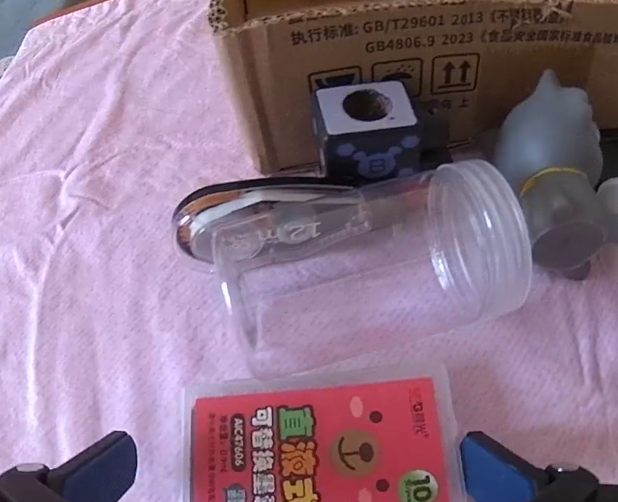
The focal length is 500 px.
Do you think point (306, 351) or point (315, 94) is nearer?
point (306, 351)

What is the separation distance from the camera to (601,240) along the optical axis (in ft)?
0.501

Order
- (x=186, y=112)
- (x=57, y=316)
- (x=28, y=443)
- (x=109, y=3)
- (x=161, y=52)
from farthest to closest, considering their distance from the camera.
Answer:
(x=109, y=3)
(x=161, y=52)
(x=186, y=112)
(x=57, y=316)
(x=28, y=443)

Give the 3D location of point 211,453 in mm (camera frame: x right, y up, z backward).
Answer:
(-29, -60, -138)

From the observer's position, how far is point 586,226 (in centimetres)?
14.7

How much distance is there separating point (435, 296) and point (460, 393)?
37mm

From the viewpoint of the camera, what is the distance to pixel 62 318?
18.6cm

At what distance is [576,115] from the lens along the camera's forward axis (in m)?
0.157

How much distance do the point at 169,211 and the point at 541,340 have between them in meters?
0.159

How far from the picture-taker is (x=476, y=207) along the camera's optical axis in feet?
0.450

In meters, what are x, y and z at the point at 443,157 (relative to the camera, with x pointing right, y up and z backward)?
(0.051, 0.037, -0.184)

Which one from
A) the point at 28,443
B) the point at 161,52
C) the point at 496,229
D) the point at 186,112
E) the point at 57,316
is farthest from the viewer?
the point at 161,52

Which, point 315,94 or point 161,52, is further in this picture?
point 161,52

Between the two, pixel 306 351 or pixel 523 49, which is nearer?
pixel 306 351

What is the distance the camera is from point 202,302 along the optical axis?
0.605 feet

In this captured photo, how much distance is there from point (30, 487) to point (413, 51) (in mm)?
179

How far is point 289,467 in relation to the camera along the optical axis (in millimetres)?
134

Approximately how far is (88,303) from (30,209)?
7.7 centimetres

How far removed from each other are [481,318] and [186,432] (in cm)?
10.0

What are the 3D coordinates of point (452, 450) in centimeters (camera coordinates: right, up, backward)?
(4.4, -5.8, -13.5)

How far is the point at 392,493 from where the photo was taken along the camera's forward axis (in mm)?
128

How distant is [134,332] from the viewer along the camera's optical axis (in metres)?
0.180

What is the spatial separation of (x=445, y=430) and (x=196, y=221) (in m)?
0.107
